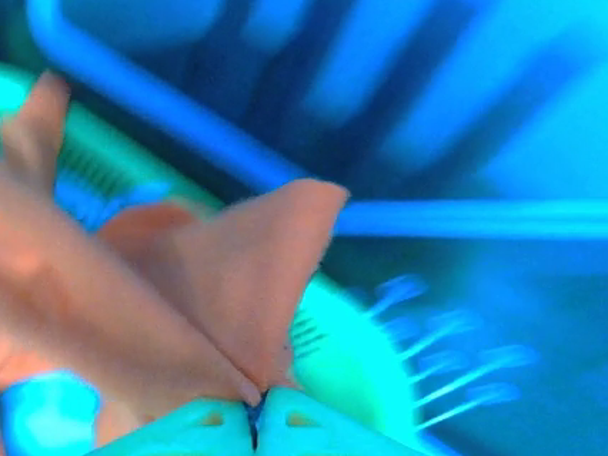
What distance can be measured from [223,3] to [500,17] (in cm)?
11.9

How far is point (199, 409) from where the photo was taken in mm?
81

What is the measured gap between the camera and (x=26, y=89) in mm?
346

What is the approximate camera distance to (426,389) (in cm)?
40.0

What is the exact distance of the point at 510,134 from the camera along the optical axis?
242mm

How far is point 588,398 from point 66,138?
1.150ft

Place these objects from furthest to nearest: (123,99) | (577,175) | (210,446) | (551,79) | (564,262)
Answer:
1. (123,99)
2. (564,262)
3. (577,175)
4. (551,79)
5. (210,446)

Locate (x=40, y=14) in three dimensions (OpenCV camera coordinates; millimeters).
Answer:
(-150, -122, 300)

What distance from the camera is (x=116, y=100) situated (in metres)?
0.32

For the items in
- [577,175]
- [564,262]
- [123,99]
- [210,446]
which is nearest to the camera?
[210,446]

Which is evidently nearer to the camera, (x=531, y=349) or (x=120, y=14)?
(x=120, y=14)

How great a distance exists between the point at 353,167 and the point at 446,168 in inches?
1.83

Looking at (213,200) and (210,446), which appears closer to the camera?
(210,446)

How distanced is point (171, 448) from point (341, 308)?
0.28 m

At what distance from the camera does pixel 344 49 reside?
0.24 meters

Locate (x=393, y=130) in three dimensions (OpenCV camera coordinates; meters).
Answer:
(0.041, -0.046, 0.263)

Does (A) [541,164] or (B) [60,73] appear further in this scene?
(B) [60,73]

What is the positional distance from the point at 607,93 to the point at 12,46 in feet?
1.06

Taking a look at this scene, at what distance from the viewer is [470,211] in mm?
278

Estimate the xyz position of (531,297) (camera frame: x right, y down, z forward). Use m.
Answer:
(0.117, 0.036, 0.300)

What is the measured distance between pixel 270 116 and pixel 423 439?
0.29 m

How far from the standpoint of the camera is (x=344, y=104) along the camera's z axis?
0.866ft

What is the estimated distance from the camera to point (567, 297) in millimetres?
292
